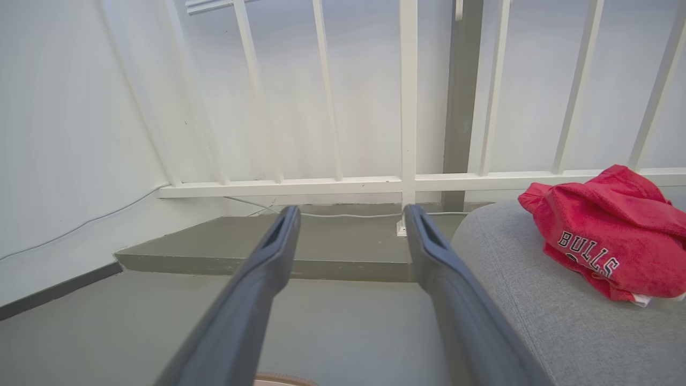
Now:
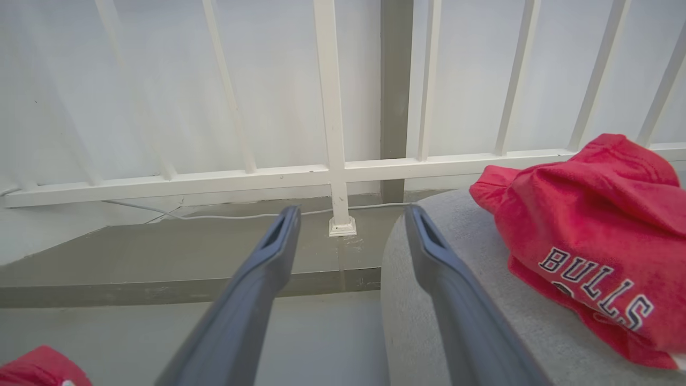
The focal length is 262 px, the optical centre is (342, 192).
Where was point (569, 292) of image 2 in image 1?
[575, 259]
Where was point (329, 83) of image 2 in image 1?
[407, 113]
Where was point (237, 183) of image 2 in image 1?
[328, 188]
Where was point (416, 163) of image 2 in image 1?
[477, 178]
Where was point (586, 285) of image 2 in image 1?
[583, 253]
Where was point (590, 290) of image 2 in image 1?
[586, 256]
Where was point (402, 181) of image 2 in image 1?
[463, 192]
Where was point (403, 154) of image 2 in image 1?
[465, 169]
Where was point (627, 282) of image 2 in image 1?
[604, 249]
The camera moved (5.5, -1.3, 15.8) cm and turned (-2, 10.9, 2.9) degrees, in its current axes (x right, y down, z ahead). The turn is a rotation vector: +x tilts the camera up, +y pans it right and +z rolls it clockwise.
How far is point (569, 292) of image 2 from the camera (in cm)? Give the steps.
In image 1: (575, 259)
Lens distortion: too large to triangulate
Depth by eye ~ 15.9 cm
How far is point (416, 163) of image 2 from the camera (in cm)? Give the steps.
In image 1: (477, 178)
Lens distortion: small
Without the rotation = (477, 178) rotated by (2, -10.9, -2.9) degrees = (418, 165)
Disparity in x = 418 - 416 = 2 px, too small to triangulate
Depth by eye ~ 61.4 cm
